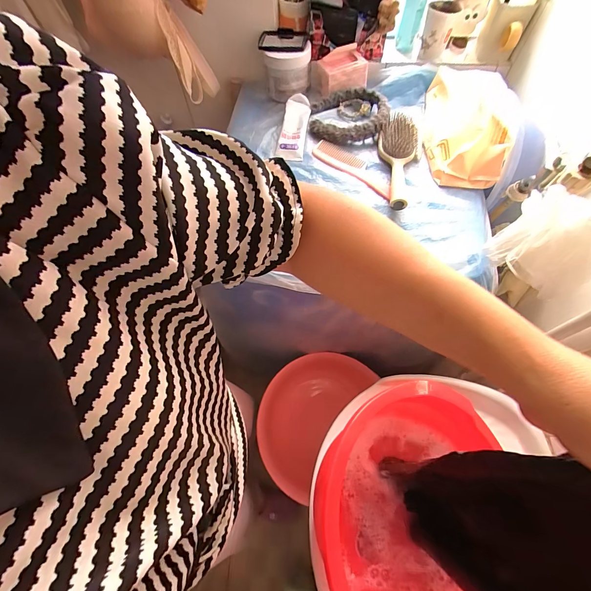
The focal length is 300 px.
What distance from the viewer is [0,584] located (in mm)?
129

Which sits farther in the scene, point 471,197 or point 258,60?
point 258,60

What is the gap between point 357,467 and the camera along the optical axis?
531 mm

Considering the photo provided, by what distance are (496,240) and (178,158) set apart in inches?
18.24

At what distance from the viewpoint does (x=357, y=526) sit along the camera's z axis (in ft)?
1.637

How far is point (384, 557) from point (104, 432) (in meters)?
0.523

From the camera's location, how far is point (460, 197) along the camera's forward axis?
0.552 metres

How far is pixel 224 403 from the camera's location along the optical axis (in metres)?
0.280

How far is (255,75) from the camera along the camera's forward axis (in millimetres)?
694

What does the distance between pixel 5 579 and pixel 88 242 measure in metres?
0.154

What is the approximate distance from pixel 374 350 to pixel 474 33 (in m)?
0.767

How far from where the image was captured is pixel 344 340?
0.750 m

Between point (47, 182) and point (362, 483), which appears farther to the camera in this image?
point (362, 483)

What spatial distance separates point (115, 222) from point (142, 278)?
0.127 ft

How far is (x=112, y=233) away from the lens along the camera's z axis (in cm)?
15.2

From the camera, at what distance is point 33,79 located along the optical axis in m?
0.126

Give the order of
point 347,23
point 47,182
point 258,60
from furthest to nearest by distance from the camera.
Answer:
point 258,60 → point 347,23 → point 47,182

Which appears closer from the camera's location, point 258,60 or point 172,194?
point 172,194

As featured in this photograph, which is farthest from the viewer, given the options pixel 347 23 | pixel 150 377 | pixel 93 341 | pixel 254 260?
pixel 347 23

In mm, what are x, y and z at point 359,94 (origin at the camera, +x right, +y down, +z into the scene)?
(135, -427, 632)

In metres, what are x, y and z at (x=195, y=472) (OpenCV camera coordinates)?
(-0.074, 0.129, 0.219)

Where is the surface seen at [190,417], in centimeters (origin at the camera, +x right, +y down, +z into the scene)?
(-7.5, 8.7, 21.2)

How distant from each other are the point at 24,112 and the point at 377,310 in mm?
227
